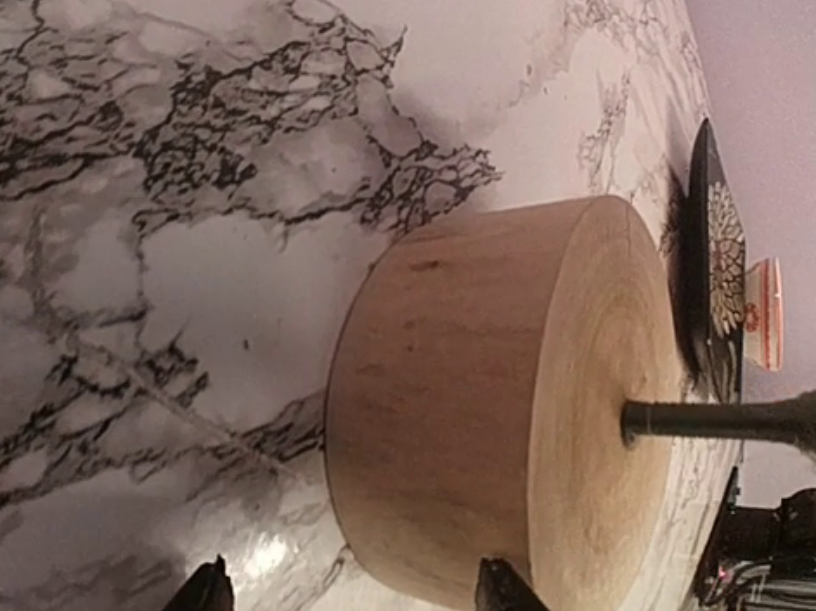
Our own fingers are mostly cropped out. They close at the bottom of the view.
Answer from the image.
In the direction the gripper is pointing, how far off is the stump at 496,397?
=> 0.7 inches.
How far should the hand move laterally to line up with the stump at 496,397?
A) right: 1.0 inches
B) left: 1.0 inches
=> A
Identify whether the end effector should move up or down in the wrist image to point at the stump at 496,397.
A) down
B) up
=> B
